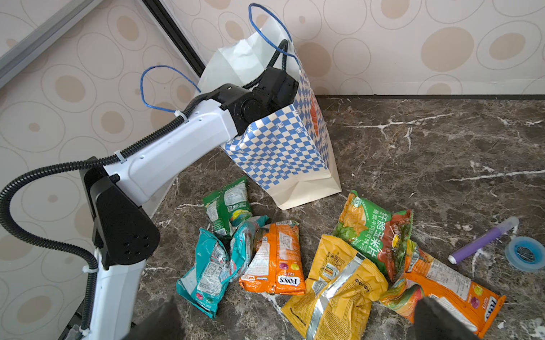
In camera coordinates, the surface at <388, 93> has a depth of 67.7cm.
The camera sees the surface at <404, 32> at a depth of 53.7cm.
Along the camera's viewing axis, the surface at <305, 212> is 57.1cm out.
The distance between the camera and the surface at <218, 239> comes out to 56.4cm.
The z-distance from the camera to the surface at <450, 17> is 47.4cm.
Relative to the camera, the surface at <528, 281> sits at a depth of 33.8cm.
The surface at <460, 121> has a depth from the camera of 52.1cm.
